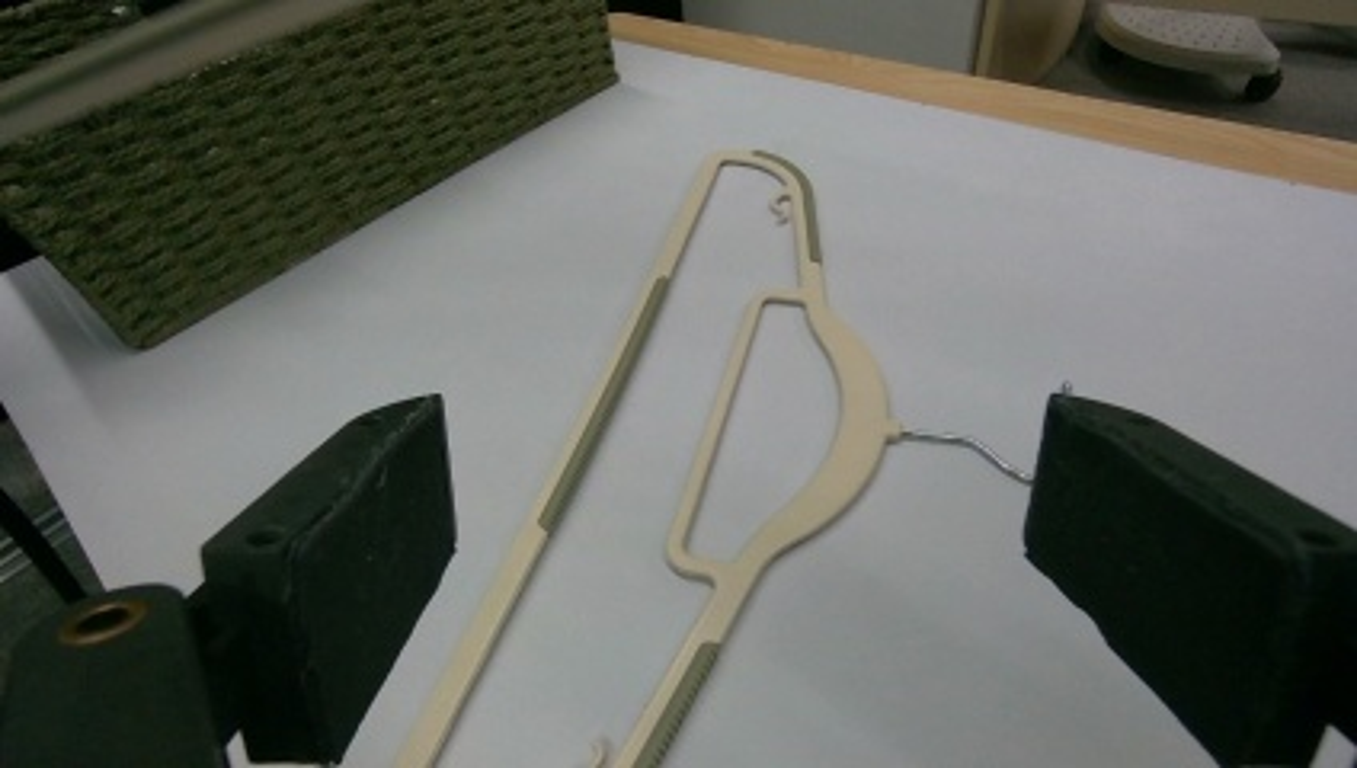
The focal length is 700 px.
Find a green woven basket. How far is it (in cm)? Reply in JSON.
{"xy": [180, 193], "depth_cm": 35.8}
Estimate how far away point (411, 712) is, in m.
0.22
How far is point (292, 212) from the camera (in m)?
0.40
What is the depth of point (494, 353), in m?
0.34
